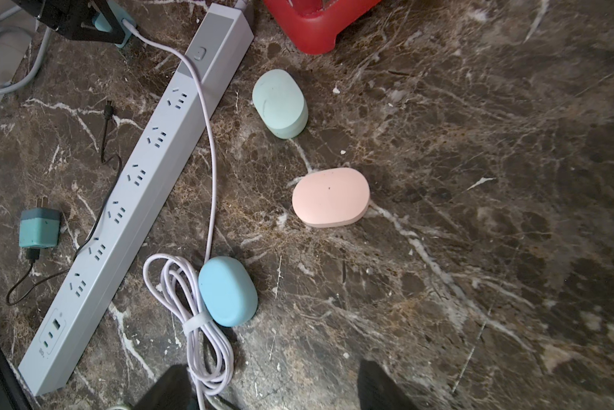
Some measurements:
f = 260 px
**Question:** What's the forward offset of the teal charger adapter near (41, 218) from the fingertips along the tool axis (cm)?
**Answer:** 23.5 centimeters

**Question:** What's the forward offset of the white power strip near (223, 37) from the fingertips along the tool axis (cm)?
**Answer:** 24.4 centimeters

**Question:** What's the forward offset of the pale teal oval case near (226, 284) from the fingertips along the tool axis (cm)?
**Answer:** 11.1 centimeters

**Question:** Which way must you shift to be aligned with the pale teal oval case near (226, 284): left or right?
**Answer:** left

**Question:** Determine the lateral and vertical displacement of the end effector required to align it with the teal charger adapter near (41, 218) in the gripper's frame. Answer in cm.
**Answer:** 29.8 centimeters to the left, 4.8 centimeters down

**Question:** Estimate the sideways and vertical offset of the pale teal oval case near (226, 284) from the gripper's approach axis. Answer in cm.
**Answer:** 4.0 centimeters to the left, 4.7 centimeters down

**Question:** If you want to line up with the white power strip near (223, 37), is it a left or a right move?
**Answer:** left

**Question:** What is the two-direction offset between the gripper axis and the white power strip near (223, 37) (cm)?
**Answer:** 5.1 centimeters to the left, 13.2 centimeters up

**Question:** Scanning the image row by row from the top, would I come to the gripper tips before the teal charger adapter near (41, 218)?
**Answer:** no

